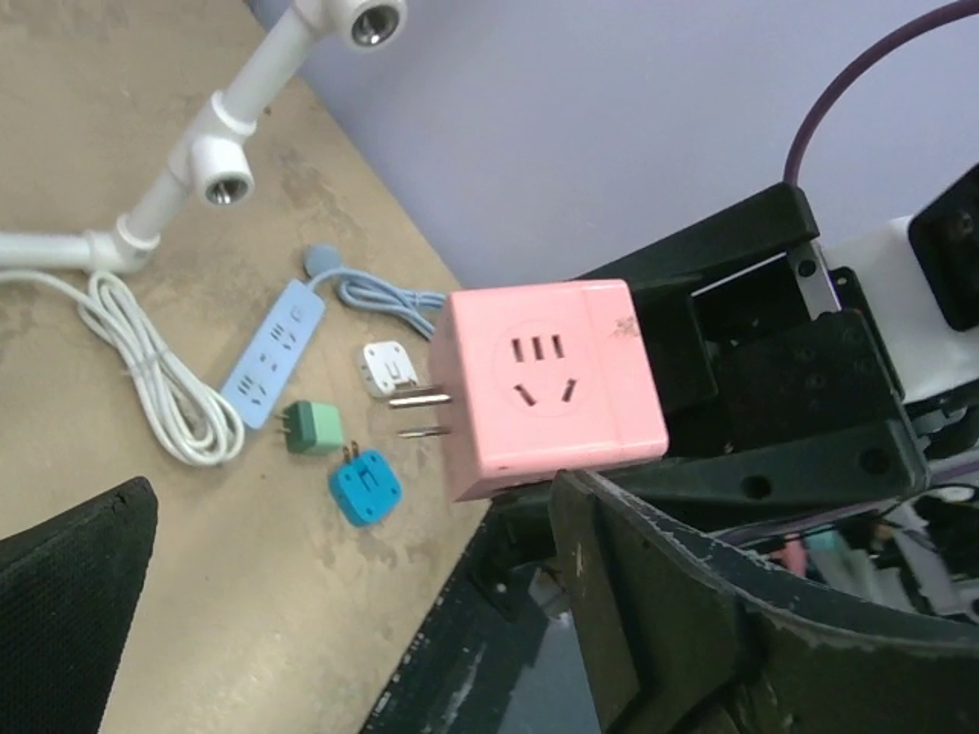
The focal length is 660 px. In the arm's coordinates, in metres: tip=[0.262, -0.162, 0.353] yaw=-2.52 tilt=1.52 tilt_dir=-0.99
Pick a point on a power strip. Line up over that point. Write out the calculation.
Power strip: at (268, 360)
Spot straight below the gripper: (9, 714)
Error right in the image ≈ 0.106 m
Error up in the image ≈ 0.284 m
Image right, in the arm's axes = (cos(yaw), sin(yaw)) = (cos(-2.52), sin(-2.52)) = (-0.813, -0.582)
Image up, in the arm's axes = (-sin(yaw), cos(yaw)) = (0.582, -0.813)
Move = error right × image right + error up × image up = 0.106 × (-0.813, -0.582) + 0.284 × (0.582, -0.813) = (0.079, -0.293) m
New position = tip + move = (0.262, -0.162) + (0.079, -0.293) = (0.341, -0.455) m
Distance to move = √(0.079² + (-0.293)²) = 0.303 m
Lined up before moving (within 0.02 m)? 0.303 ≥ 0.02, so no
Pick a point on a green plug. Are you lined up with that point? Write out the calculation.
Green plug: at (314, 427)
Spot straight below the gripper: (9, 714)
Error right in the image ≈ 0.160 m
Error up in the image ≈ 0.239 m
Image right, in the arm's axes = (cos(yaw), sin(yaw)) = (cos(-2.52), sin(-2.52)) = (-0.813, -0.582)
Image up, in the arm's axes = (-sin(yaw), cos(yaw)) = (0.582, -0.813)
Move = error right × image right + error up × image up = 0.160 × (-0.813, -0.582) + 0.239 × (0.582, -0.813) = (0.009, -0.287) m
New position = tip + move = (0.262, -0.162) + (0.009, -0.287) = (0.271, -0.449) m
Distance to move = √(0.009² + (-0.287)²) = 0.287 m
Lined up (within 0.02 m)? 0.287 ≥ 0.02, so no
